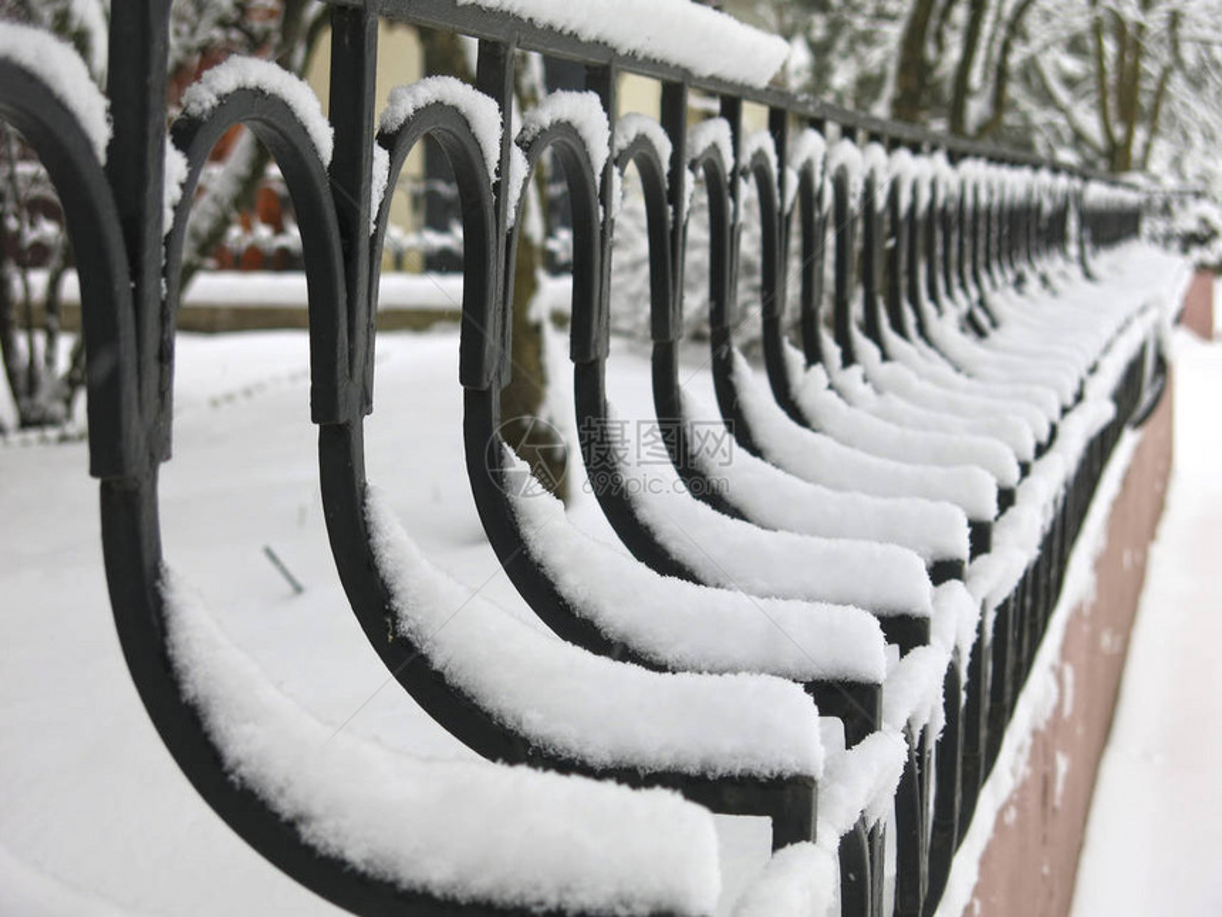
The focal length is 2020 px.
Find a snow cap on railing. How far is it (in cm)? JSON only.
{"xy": [266, 84], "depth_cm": 143.5}
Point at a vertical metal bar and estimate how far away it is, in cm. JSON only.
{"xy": [503, 97], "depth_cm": 172.6}
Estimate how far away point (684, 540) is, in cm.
198.5
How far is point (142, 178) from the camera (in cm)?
132.4
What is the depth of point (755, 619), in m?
1.749
